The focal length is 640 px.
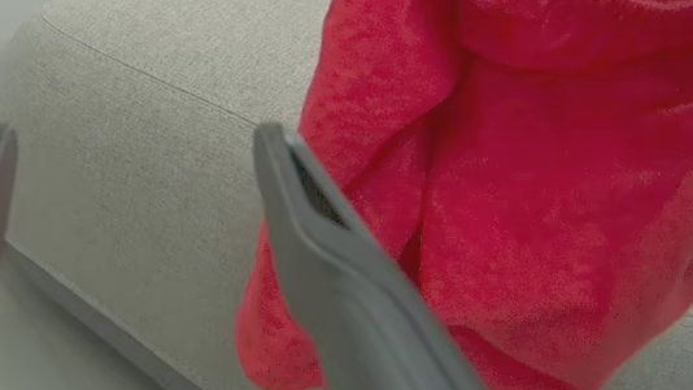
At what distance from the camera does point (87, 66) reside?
0.45 metres

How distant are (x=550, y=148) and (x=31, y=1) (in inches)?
29.83

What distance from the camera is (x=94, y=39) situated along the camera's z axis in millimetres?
454

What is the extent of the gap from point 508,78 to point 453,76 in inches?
0.72

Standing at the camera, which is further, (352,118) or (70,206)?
(70,206)

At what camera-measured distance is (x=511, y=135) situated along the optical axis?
25.2 centimetres

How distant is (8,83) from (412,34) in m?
0.39

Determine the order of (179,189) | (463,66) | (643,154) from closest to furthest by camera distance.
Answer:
(643,154)
(463,66)
(179,189)

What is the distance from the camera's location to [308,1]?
526 mm

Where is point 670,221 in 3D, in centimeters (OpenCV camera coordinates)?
(9.3, 0.6, 22.4)

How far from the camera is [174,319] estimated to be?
0.48m

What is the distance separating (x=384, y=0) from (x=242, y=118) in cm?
20.0

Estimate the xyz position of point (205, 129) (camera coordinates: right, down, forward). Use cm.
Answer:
(-9.1, -4.2, 41.9)

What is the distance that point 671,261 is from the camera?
22.5 centimetres

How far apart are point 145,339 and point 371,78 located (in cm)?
36.0

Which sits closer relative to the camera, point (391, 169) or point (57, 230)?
point (391, 169)

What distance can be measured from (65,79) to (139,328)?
21.0cm

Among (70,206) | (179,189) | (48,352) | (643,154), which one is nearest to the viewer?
(643,154)

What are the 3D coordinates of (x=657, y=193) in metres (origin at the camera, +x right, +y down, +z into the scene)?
(0.091, -0.002, 0.227)

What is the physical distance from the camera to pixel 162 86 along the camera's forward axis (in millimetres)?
432

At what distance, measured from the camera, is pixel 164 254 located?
0.46 m

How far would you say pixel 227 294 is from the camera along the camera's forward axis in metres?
0.45

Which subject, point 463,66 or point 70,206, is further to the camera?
point 70,206
